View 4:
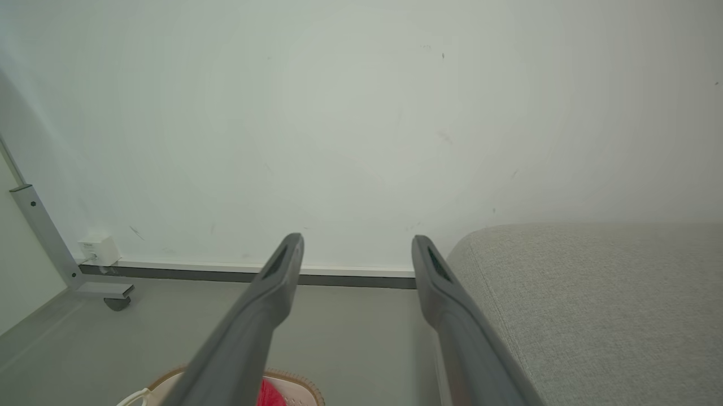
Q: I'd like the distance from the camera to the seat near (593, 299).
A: ~0.268 m.
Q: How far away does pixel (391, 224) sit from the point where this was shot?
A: ~0.723 m.
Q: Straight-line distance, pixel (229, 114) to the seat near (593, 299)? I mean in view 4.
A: ~0.736 m.
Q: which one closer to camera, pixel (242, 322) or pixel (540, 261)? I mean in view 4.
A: Pixel (242, 322).
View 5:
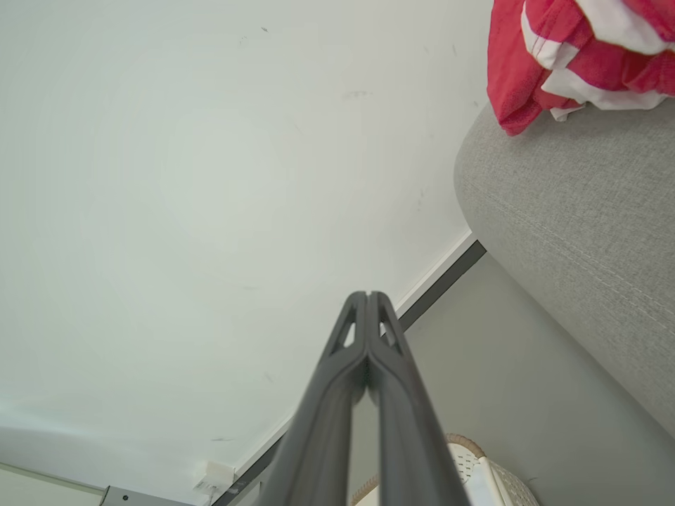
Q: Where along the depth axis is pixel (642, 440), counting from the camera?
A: ~0.349 m.
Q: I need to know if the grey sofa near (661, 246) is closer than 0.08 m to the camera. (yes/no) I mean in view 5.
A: No.
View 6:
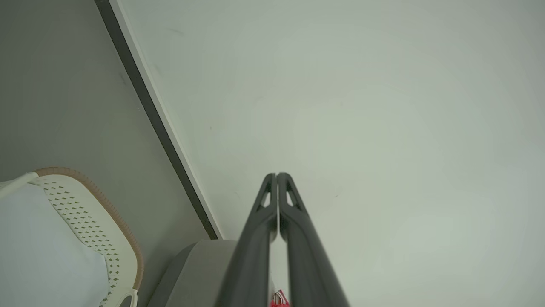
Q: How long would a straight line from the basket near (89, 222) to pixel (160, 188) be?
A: ~0.335 m.
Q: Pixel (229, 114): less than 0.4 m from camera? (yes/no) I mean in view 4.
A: No.
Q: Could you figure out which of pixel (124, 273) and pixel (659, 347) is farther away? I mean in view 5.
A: Pixel (124, 273).
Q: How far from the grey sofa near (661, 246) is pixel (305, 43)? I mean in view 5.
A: ~0.557 m.
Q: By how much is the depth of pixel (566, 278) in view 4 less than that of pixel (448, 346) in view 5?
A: 0.395 m.
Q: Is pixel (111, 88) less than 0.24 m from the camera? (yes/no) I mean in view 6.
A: No.
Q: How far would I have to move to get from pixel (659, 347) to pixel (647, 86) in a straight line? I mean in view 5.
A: ~0.143 m.
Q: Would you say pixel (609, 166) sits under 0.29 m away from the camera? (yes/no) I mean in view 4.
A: No.
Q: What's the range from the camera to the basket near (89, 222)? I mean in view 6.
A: ~0.386 m.
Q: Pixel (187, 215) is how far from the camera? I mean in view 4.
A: ~0.784 m.
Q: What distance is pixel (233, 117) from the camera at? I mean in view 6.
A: ~0.662 m.
